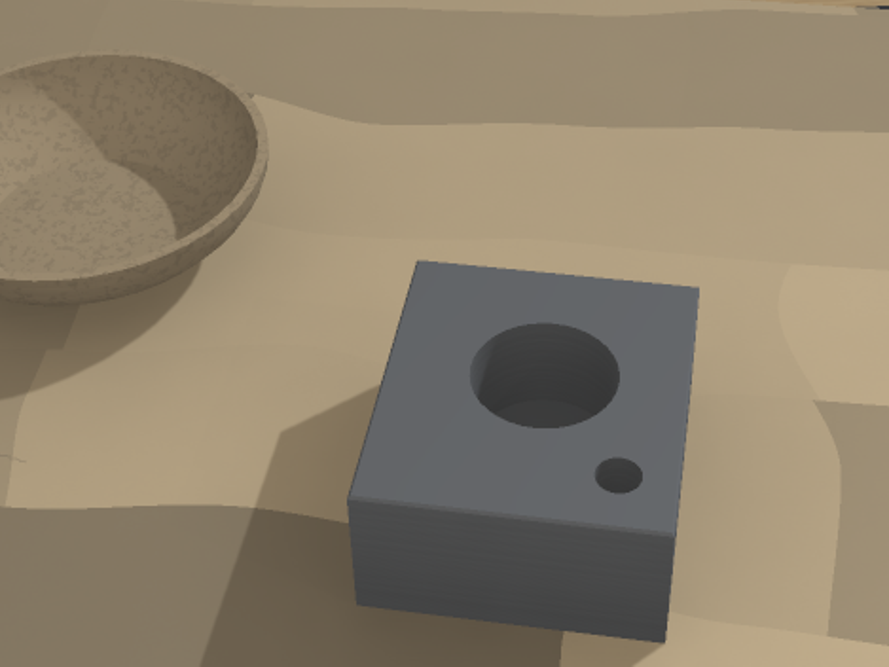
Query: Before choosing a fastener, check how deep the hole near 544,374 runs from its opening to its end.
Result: 2.0 centimeters.
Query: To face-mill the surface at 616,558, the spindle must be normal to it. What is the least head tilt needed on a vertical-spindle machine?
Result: 90°.
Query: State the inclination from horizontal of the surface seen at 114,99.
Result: 49°.
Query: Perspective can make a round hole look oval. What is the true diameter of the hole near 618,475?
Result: 0.8 centimeters.
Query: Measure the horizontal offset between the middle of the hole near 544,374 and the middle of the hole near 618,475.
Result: 2.7 centimeters.
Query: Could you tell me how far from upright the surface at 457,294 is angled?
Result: 90°.
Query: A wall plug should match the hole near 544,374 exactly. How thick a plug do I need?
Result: 2.7 centimeters.
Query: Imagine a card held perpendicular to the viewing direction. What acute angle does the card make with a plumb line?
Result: 43°.
